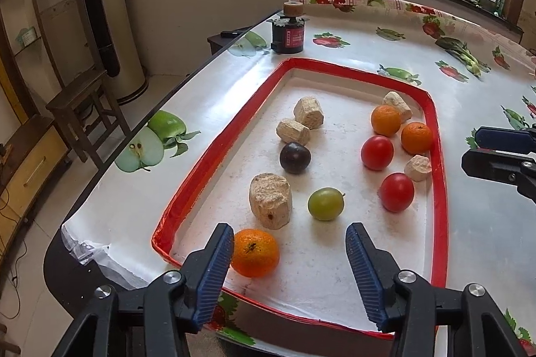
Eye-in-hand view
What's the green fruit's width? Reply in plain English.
Probably around 28 millimeters.
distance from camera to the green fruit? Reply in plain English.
183 millimeters or so.
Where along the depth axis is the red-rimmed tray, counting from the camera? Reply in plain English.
Close to 217 millimeters.
